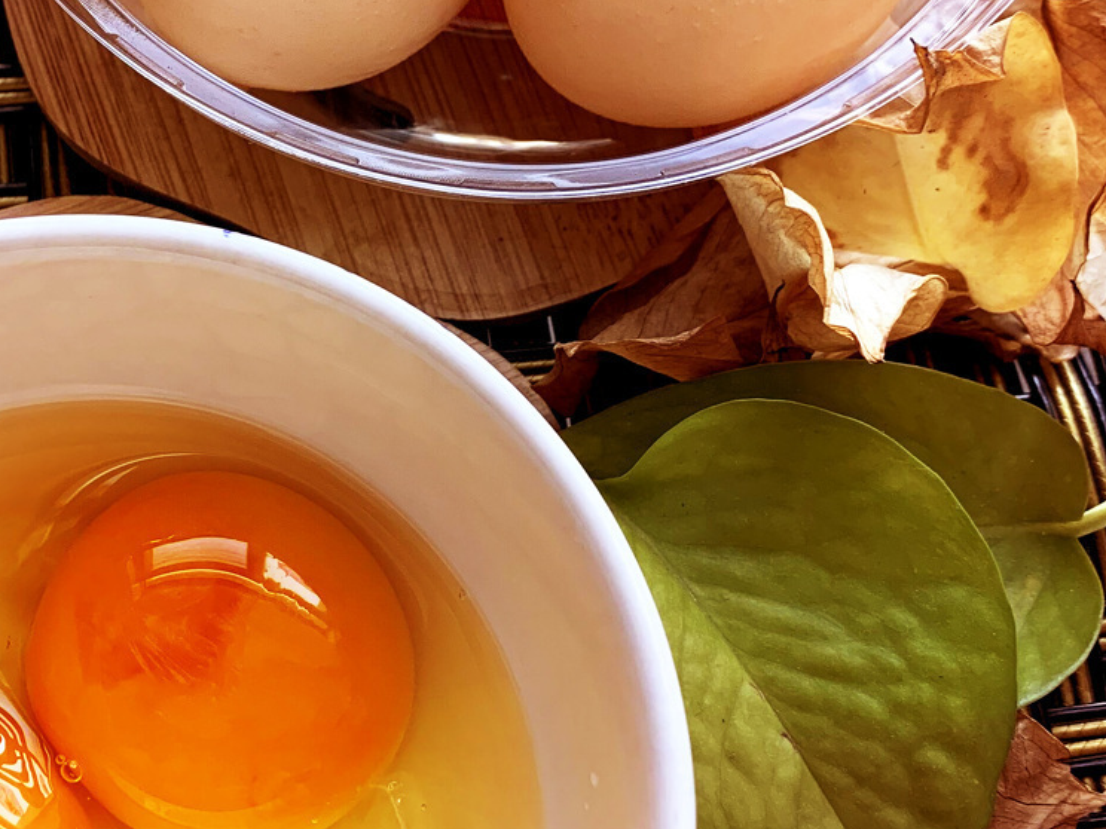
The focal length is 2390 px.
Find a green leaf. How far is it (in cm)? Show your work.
Pixel: (956, 447)
Opposite edges: (635, 398), (1096, 569)
Span in pixels = √((1096 - 635)² + (569 - 398)²) = 492 px
Real span ≈ 5.8 cm
Depth = focal length · real span / span in pixels = 2390 · 5.8 / 492 = 28.2 cm
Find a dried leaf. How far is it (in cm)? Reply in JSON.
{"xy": [894, 219], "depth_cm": 28.7}
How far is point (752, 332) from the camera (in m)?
0.284
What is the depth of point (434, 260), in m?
0.294
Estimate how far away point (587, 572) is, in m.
0.231
